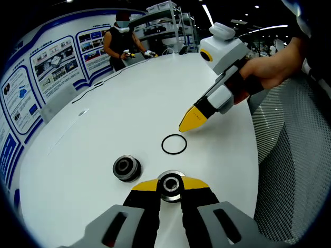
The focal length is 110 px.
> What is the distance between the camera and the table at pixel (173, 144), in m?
0.190 m.
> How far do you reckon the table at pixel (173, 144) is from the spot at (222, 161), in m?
0.087 m.
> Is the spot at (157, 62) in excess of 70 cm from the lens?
Yes.
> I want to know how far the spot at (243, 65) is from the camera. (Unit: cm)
11.9 cm.
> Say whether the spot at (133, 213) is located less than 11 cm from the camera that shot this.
Yes.
